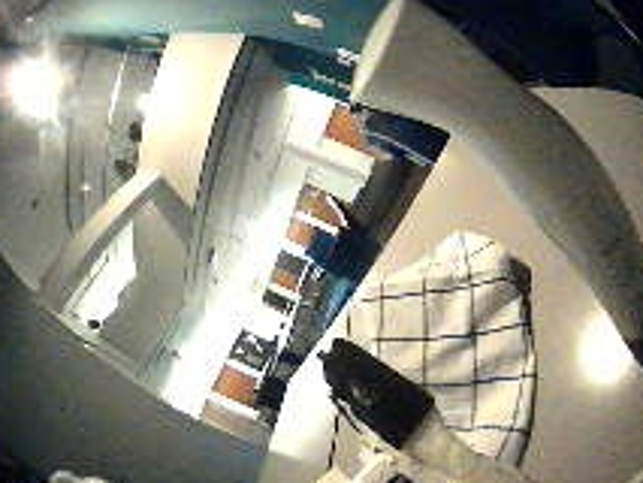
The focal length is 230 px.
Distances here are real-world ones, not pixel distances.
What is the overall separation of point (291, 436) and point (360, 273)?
1.498 m

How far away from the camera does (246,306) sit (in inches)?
219.67

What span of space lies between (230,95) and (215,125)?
564mm

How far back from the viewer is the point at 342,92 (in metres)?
4.264

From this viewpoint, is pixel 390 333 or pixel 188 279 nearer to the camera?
pixel 390 333

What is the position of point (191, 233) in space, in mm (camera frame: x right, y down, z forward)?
(-2183, -188, 3538)

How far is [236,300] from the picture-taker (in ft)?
18.202

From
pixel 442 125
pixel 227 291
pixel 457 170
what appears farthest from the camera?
pixel 227 291

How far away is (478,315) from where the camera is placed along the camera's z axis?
0.722 ft

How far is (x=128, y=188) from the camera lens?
9.774 ft

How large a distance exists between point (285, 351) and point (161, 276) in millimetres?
2985

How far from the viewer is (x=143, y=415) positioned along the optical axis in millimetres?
1246

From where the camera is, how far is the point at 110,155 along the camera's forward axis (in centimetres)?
319.0

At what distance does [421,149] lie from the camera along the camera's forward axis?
8.326 feet

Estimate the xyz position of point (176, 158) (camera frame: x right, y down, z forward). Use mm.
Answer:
(-2326, -1459, 3286)

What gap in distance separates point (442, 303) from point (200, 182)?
12.789ft

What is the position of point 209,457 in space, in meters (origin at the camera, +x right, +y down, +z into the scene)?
(-0.930, 1.809, 1.247)

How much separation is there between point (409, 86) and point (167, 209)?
429.7 cm

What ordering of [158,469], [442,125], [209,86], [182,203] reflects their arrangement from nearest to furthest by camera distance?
[442,125] → [158,469] → [209,86] → [182,203]

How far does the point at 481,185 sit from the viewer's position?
404 mm

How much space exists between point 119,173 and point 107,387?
13.686 feet

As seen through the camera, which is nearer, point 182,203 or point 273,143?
point 182,203

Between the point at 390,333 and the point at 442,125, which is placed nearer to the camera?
the point at 442,125
